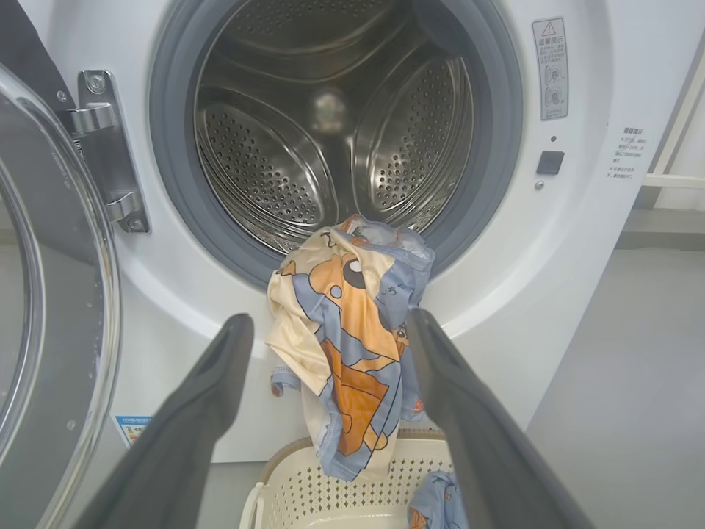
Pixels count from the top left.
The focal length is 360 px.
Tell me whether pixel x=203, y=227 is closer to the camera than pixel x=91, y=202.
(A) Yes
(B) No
(B) No
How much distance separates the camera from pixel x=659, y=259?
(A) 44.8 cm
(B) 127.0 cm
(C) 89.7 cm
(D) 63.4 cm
(B) 127.0 cm
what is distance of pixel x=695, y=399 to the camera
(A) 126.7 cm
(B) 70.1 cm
(B) 70.1 cm
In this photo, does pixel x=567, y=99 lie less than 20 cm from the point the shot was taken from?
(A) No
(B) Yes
(A) No
